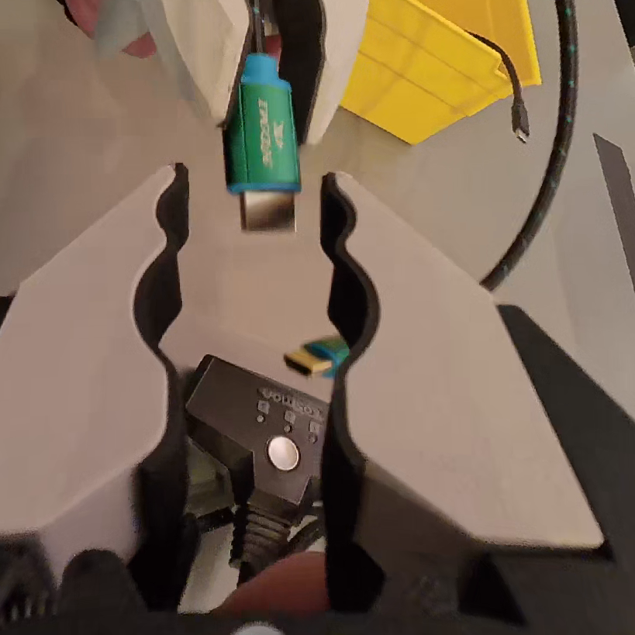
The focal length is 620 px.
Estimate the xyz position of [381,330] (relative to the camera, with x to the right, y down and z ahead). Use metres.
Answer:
(0.009, 0.001, 0.091)

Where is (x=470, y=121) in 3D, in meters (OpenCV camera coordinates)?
(0.128, -0.174, 0.531)

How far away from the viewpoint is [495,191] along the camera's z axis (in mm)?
518

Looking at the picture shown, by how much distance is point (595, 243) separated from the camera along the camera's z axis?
58.3 centimetres

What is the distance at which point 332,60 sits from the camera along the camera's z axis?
0.148 m

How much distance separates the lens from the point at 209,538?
0.283m

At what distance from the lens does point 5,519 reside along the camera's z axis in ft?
0.211

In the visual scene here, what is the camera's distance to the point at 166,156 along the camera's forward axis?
330 mm

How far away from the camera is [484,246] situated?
48.0cm

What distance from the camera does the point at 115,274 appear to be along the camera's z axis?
0.313ft

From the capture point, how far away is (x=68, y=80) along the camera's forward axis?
12.04 inches
